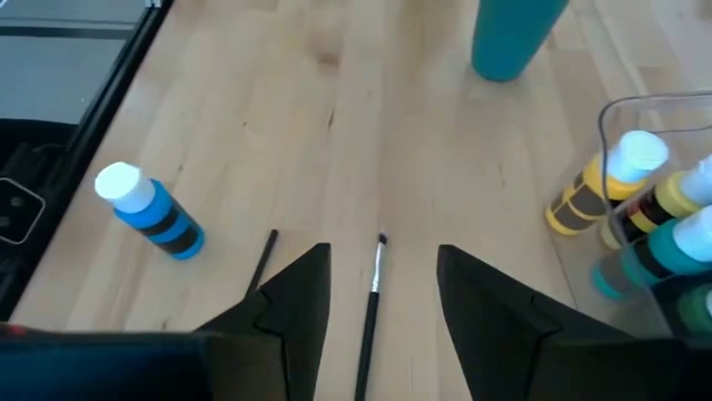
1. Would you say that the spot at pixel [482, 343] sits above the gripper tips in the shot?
no
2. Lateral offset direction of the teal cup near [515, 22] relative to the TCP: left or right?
right
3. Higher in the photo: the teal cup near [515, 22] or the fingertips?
the teal cup near [515, 22]
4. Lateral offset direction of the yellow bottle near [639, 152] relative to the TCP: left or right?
right
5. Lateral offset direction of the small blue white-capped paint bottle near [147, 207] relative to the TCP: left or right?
left
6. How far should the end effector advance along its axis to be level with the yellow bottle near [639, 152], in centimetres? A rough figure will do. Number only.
12
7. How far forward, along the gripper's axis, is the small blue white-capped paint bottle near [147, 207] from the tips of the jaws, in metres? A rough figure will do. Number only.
0.12
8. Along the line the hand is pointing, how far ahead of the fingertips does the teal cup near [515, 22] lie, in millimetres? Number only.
263
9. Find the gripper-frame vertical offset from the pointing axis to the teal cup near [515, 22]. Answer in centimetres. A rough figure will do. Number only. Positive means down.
-9
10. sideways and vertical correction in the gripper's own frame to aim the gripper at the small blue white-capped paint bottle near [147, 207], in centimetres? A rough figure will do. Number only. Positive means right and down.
-15, 3
